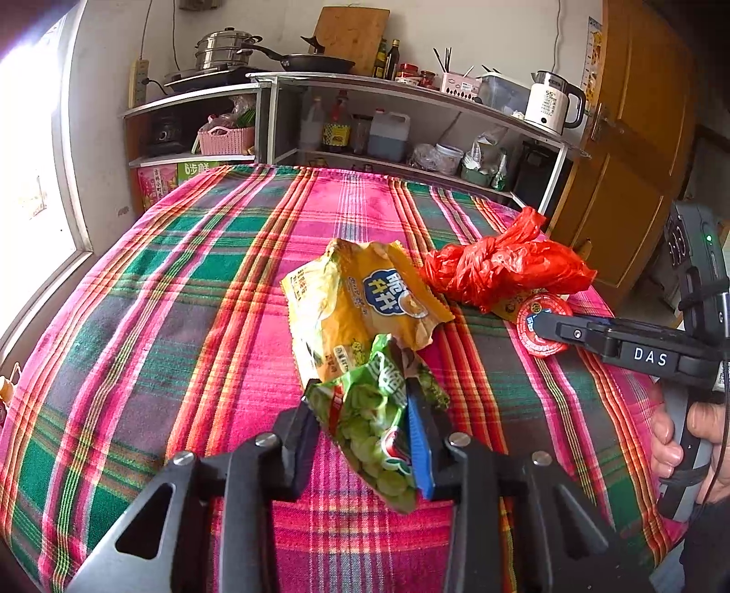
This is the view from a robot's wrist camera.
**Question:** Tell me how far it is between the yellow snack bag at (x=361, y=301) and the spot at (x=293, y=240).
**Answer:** 11.6cm

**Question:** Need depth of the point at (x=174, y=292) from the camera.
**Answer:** 17.1cm

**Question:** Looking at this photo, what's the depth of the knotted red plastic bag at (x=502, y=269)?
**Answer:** 16.5cm

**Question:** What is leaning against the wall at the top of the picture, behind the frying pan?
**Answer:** A wooden cutting board

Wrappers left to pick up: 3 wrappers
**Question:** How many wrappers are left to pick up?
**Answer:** 3 wrappers

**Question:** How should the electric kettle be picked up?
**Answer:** Grip it by its black handle and keep it upright in case there is hot water inside.

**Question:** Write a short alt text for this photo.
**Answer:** Gripper jaws reach over a plaid-covered table with snack packaging on it, with kitchen shelves behind.

